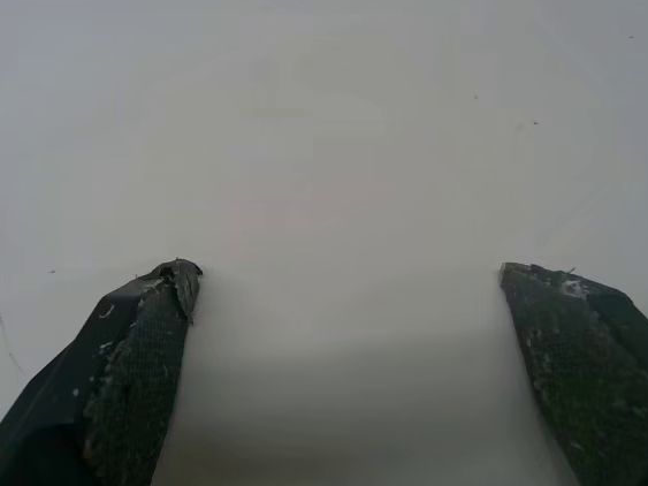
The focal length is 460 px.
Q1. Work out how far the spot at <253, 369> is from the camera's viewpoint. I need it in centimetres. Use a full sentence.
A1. The spot at <253, 369> lies at roughly 9.6 cm from the camera.

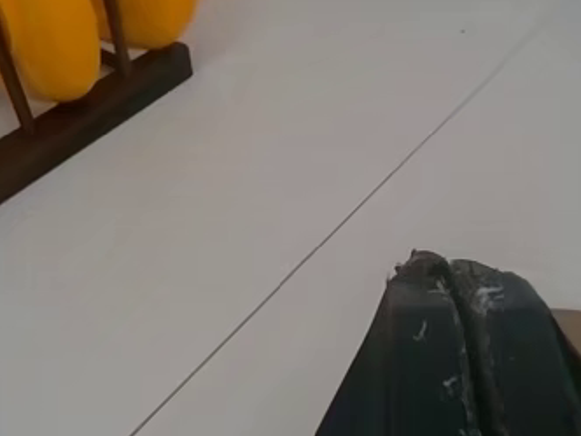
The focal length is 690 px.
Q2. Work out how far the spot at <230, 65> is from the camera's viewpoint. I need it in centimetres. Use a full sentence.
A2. The spot at <230, 65> lies at roughly 47.2 cm from the camera.

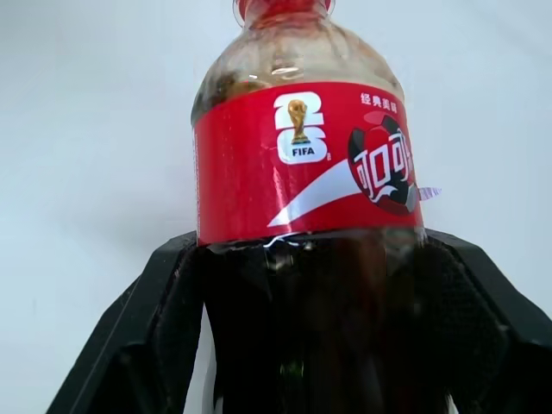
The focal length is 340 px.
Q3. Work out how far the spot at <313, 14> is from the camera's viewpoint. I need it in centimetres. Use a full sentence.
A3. The spot at <313, 14> lies at roughly 8.5 cm from the camera.

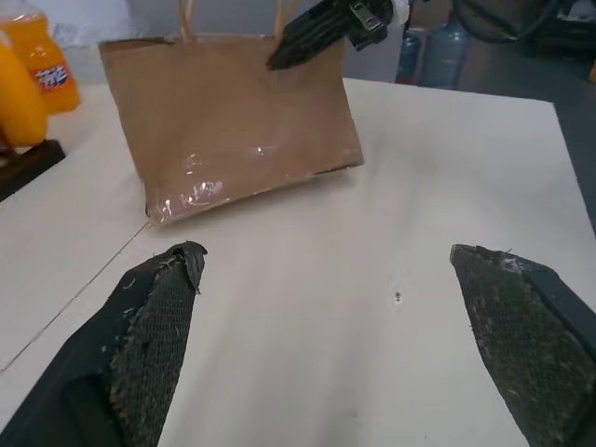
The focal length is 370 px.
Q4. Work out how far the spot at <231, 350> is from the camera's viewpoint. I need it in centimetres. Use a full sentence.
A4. The spot at <231, 350> lies at roughly 24.2 cm from the camera.

